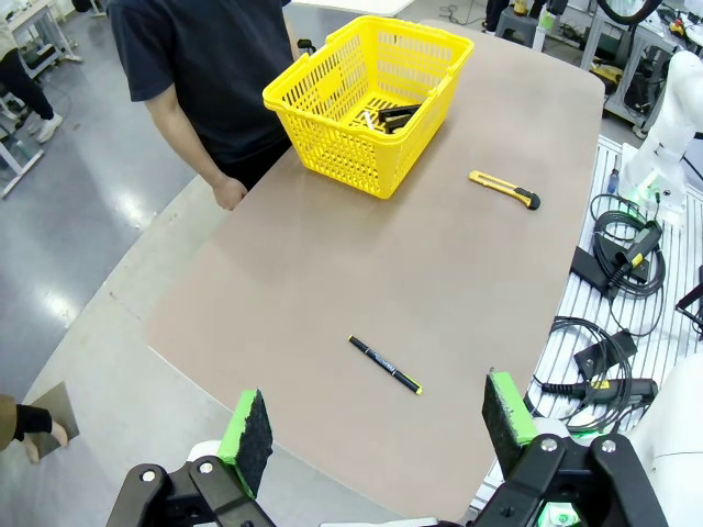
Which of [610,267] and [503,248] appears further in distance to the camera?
[610,267]

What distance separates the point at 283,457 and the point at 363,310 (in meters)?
0.905

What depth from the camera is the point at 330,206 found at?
714 mm

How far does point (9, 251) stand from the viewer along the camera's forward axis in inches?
74.97

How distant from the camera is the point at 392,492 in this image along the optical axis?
1.575 feet

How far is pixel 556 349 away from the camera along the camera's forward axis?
0.696 meters

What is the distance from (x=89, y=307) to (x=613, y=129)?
3107 millimetres

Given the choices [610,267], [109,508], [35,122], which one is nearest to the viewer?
[610,267]

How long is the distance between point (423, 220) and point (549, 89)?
0.572 m

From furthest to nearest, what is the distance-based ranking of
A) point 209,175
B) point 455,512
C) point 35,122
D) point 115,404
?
point 35,122, point 115,404, point 209,175, point 455,512

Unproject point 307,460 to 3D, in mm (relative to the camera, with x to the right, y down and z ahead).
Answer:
(-60, 269, 510)

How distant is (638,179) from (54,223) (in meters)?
2.818

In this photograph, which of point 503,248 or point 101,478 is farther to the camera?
point 101,478

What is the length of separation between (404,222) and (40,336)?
1977 mm

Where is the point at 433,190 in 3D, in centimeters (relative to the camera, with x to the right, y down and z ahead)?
(15.5, -14.4, 72.0)

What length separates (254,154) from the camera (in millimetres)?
944

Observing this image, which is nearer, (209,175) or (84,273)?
(209,175)

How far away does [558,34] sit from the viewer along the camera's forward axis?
2331 mm

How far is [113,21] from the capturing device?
552 millimetres

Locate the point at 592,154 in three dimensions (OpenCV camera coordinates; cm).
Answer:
(54.4, -25.5, 75.1)

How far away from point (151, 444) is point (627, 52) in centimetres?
337.9

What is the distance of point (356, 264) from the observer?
0.655m

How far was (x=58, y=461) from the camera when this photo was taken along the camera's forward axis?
1277 millimetres
